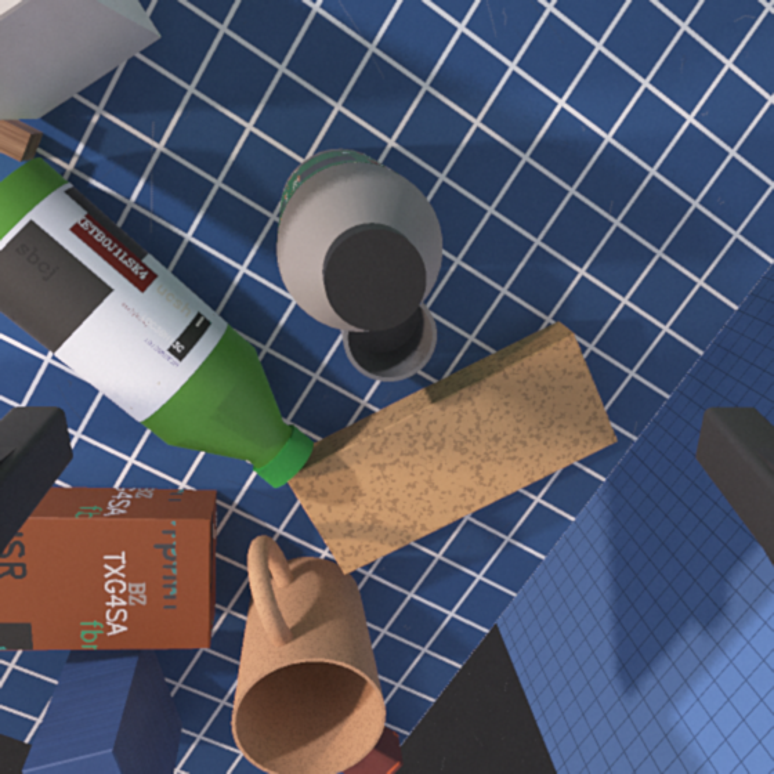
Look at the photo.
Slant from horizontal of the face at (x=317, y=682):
87°
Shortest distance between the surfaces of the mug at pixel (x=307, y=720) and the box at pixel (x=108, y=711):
5.6 cm
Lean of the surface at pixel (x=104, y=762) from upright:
90°
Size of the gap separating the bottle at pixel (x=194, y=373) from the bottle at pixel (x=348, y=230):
4.4 cm
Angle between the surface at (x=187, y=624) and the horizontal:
0°
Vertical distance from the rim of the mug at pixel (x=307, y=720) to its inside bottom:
8.4 cm
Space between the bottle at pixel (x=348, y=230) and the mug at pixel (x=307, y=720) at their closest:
13.3 cm
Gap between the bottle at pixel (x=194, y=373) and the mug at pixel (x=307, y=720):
2.8 cm
